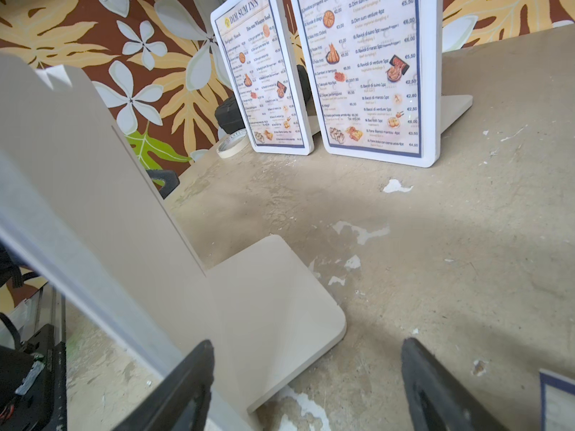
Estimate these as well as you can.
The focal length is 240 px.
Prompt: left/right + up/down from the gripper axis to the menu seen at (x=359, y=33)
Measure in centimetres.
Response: Right: 5.1 centimetres; up: 13.2 centimetres

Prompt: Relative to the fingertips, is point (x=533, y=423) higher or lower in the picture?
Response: Lower

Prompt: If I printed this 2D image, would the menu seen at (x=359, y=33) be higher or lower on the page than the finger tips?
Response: Higher

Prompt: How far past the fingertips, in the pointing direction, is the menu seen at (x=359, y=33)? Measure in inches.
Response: Approx. 9.1 inches

